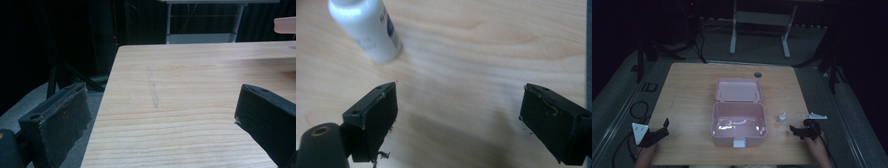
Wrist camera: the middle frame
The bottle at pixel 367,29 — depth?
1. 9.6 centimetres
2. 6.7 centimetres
1

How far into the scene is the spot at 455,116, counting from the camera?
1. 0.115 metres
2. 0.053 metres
1

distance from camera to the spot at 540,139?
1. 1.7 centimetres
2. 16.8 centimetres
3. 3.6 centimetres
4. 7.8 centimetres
4

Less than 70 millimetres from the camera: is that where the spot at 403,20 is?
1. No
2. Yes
1

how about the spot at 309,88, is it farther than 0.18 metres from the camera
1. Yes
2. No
2

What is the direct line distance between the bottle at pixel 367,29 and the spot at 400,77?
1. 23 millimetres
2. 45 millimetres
2

